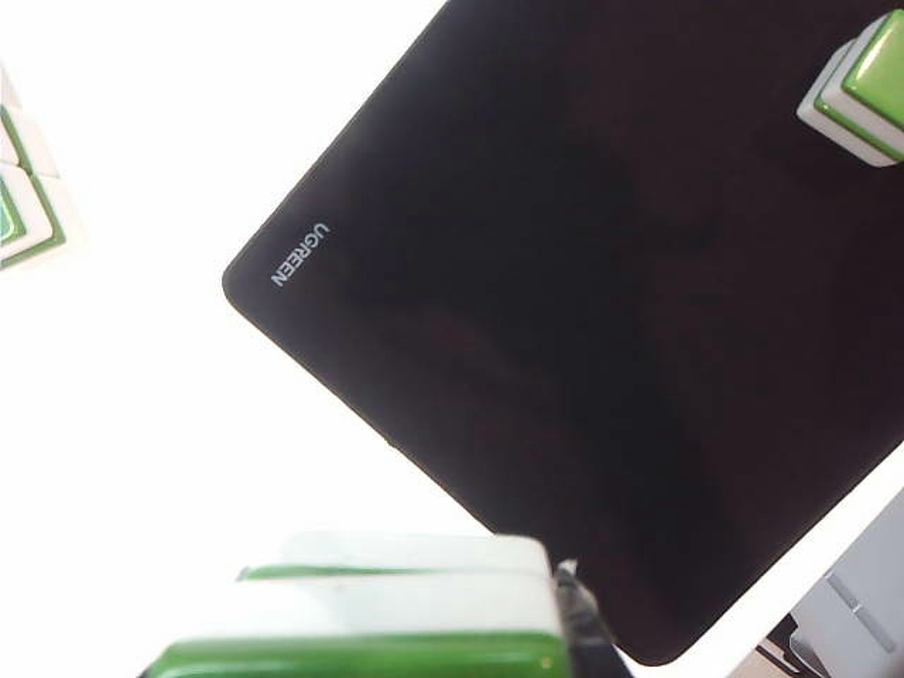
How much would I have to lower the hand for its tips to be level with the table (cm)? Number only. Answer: 21
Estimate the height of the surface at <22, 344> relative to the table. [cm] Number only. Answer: 0
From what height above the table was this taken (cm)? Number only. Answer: 30
